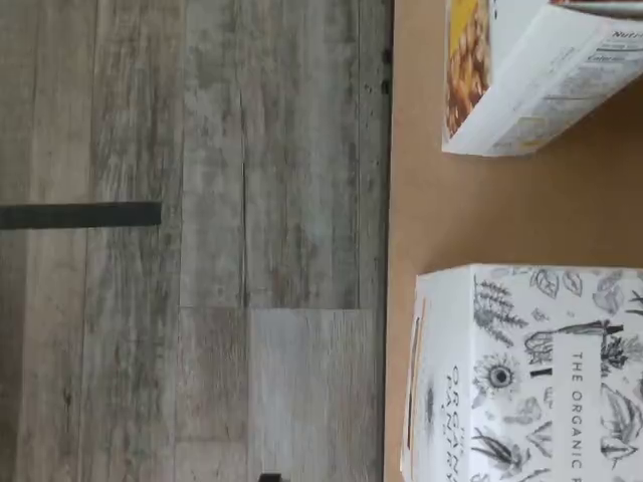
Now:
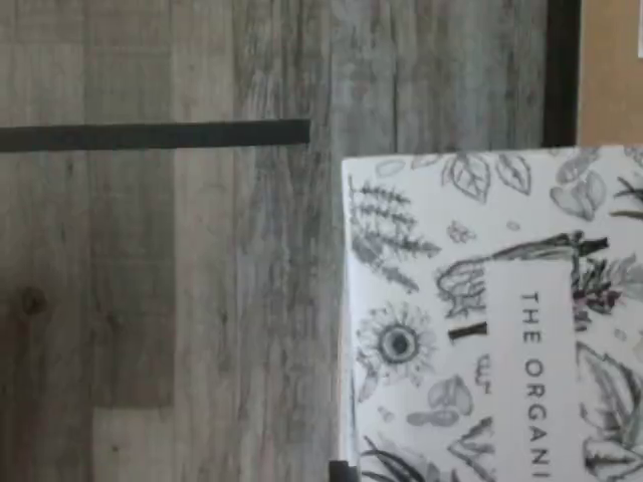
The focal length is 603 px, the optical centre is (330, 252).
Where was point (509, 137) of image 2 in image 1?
[352, 220]
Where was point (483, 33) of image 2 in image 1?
[327, 125]
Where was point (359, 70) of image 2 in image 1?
[210, 157]
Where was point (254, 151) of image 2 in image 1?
[106, 231]
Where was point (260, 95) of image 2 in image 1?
[114, 178]
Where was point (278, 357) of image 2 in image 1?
[121, 441]
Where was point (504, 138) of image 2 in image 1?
[347, 221]
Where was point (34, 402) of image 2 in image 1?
out of view
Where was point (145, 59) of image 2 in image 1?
[6, 144]
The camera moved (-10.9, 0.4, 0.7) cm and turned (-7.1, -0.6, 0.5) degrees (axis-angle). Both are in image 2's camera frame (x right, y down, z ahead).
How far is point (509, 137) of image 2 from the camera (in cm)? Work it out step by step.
Match in image 1: (352, 220)
Lens distortion: small
Without the rotation = (352, 220) rotated by (7.1, 0.6, -0.5) degrees = (358, 144)
Disparity in x = 358 - 509 = -151 px
Pixels from centre = 358 - 330 = 28 px
Depth = (focal length * move right - pixels from centre * move ahead) / disparity = (603 * (-10.9) - 28 * 0.7) / (-151) = (-6572.7 - 19.6) / (-151) = -6592.3 / (-151) = 43.7 cm
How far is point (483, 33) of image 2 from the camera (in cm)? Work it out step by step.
Match in image 1: (327, 125)
Lens distortion: small
Without the rotation = (327, 125) rotated by (7.1, 0.6, -0.5) degrees = (332, 44)
Disparity in x = 332 - 483 = -151 px
Pixels from centre = 332 - 330 = 2 px
Depth = (focal length * move right - pixels from centre * move ahead) / disparity = (603 * (-10.9) - 2 * 0.7) / (-151) = (-6572.7 - 1.4) / (-151) = -6574.1 / (-151) = 43.5 cm
